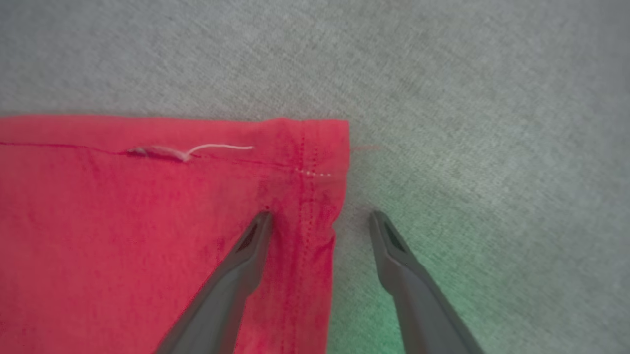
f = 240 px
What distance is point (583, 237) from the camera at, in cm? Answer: Around 10.3 cm
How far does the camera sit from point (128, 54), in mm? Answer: Around 101 mm
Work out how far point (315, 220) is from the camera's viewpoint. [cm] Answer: Around 9.5 cm
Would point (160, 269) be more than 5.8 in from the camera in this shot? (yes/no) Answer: No
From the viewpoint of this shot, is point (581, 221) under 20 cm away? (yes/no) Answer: Yes
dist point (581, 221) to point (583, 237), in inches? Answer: Around 0.3 in
